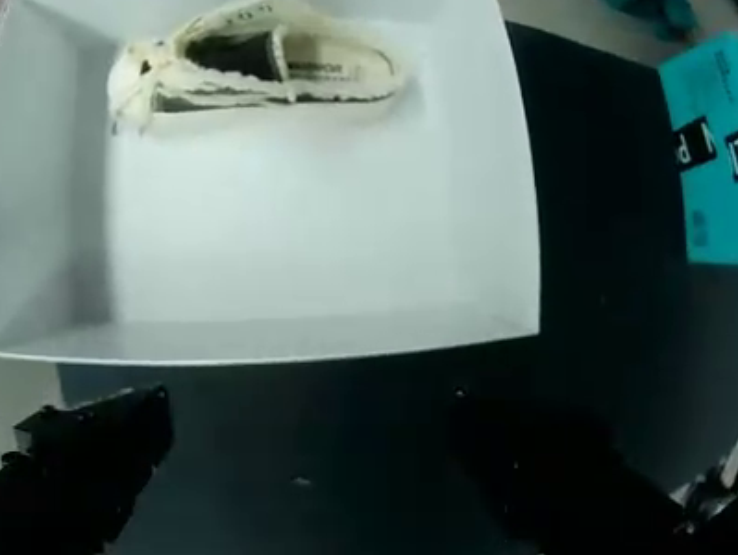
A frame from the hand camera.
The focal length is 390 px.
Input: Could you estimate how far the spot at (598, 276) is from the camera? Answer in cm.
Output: I'd say 39.3 centimetres.
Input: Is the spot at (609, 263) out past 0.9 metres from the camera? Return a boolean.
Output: False
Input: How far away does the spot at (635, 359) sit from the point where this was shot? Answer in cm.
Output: About 41.3 centimetres from the camera.
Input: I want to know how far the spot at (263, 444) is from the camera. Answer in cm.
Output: Somewhere near 34.4 centimetres.
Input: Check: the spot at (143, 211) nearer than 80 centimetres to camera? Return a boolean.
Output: True
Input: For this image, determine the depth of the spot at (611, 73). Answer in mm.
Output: About 387 millimetres from the camera.
